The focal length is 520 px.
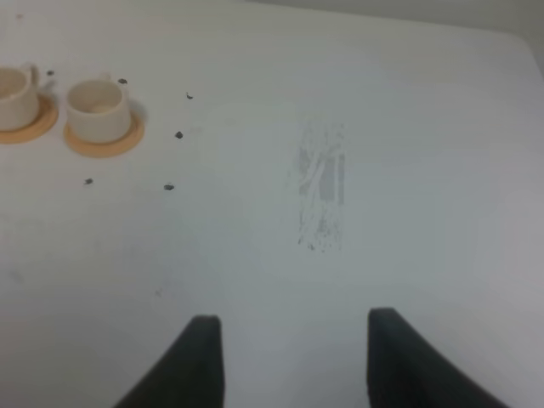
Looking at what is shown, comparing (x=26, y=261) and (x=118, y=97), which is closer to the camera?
(x=26, y=261)

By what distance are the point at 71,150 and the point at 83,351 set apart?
0.208m

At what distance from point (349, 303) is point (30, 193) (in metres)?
0.290

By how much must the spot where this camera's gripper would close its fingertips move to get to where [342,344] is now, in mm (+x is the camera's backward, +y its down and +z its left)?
(-262, 73, -48)

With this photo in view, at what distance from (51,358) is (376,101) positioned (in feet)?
1.345

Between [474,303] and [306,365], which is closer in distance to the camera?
[306,365]

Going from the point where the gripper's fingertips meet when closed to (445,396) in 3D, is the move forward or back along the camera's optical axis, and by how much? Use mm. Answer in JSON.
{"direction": "back", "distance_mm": 40}

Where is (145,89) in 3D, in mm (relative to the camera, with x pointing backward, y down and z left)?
(-561, -124, 138)

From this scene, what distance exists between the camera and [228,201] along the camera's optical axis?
1.530 feet

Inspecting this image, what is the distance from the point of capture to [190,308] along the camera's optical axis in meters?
0.394

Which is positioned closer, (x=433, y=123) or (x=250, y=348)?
(x=250, y=348)

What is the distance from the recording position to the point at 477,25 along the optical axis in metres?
0.706

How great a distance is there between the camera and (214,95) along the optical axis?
563 millimetres

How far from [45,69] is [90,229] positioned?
234 mm

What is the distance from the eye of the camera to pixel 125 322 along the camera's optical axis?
38.2 centimetres

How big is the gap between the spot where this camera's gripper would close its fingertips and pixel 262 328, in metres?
0.274

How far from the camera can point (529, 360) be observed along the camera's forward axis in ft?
1.272

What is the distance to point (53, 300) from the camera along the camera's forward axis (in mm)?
390

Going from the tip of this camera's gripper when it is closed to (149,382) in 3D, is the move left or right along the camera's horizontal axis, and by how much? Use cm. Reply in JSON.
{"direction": "left", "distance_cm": 2.4}

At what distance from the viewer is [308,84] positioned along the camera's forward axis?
0.590 m

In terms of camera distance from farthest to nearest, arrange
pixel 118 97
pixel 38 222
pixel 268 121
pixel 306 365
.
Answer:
pixel 268 121 → pixel 118 97 → pixel 38 222 → pixel 306 365

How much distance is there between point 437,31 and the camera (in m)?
0.686

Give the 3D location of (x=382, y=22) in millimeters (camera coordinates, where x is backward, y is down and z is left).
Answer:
(-689, -241, -143)

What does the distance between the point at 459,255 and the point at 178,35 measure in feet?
1.360

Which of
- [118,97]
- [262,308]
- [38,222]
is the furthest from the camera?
[118,97]

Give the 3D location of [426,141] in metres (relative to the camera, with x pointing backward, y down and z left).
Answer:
(-0.542, -0.066, -0.159)

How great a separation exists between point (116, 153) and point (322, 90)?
9.38 inches
